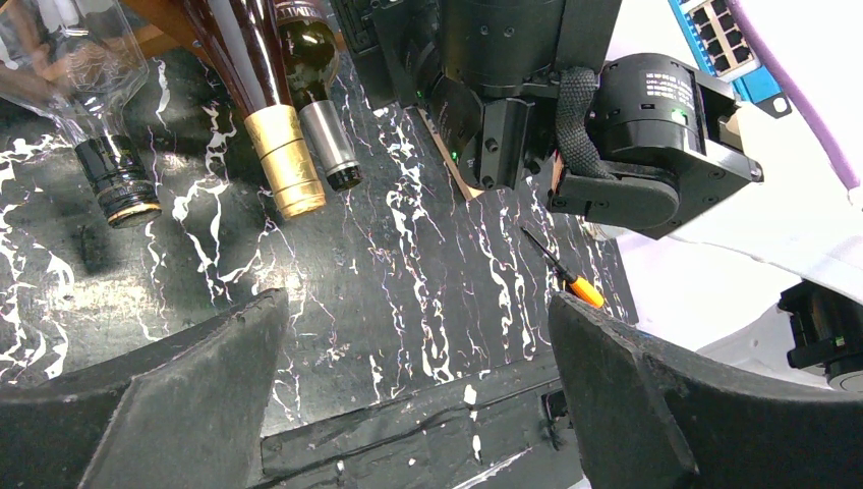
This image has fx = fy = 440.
Query: From the camera's perspective, if the gripper moves sideways to knock the bottle at (x=309, y=50) aside, is the gripper side farthest from the bottle at (x=309, y=50) its left or right?
Result: Right.
Query: Would a small pan to the right move the gold foil cap at (x=274, y=122) closer to the edge of the picture?
Result: Yes.
Query: Should a stitched panorama frame go on the left or right edge to reveal more space on the gold foil cap at (x=274, y=122)'s side of the gripper?
Result: Left.
